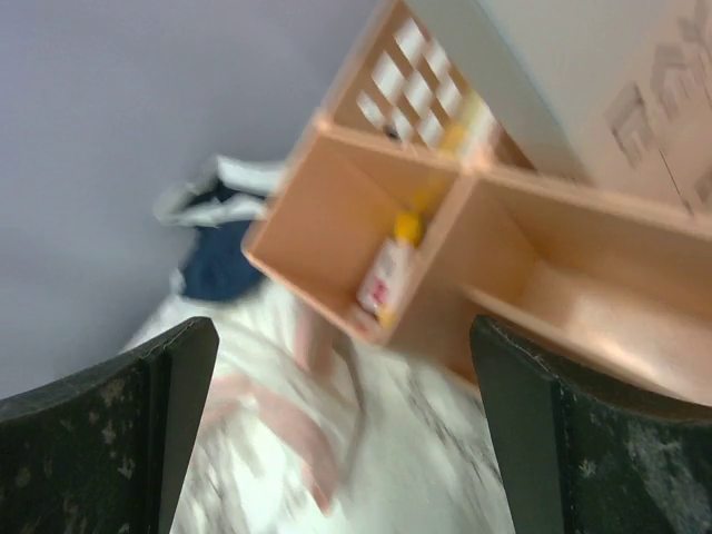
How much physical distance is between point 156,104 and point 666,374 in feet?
1.137

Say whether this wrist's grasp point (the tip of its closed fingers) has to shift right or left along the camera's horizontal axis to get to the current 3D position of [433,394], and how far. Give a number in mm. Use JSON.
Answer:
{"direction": "right", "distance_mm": 40}

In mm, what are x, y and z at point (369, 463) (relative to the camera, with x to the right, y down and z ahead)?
(5, 93, 209)

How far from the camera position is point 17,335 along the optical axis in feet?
1.292

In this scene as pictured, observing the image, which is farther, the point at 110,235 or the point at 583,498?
the point at 110,235

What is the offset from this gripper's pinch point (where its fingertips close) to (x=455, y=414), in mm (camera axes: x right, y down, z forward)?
(48, 44, 44)

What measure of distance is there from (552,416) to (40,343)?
47.2 centimetres

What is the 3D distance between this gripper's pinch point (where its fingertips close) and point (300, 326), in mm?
80

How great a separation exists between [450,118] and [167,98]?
0.211 m

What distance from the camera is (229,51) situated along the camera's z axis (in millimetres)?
318

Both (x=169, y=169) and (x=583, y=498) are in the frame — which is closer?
(x=583, y=498)

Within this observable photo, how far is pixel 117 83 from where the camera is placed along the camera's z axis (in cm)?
30.0

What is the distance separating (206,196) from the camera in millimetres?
374

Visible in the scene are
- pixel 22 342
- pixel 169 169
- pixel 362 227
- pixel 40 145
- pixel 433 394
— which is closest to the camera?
pixel 433 394

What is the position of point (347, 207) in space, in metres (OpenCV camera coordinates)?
(-0.006, -0.031, 0.213)

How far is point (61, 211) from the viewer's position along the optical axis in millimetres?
339

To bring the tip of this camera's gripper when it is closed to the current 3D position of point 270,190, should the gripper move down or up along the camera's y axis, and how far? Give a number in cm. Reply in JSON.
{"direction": "up", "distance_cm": 8.0}

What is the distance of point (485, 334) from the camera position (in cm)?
13.0

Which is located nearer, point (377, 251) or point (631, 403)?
point (631, 403)

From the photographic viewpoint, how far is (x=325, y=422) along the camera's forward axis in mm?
212

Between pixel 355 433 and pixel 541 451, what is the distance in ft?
0.469

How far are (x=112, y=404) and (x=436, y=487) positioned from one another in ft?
0.480

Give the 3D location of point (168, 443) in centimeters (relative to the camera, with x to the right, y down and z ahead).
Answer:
(-4.9, 4.4, 11.1)

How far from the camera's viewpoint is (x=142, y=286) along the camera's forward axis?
416 millimetres

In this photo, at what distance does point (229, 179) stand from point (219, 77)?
0.256 ft

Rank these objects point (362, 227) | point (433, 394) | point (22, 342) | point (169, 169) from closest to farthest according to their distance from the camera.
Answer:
point (433, 394)
point (362, 227)
point (169, 169)
point (22, 342)

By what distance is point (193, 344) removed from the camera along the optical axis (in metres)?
0.128
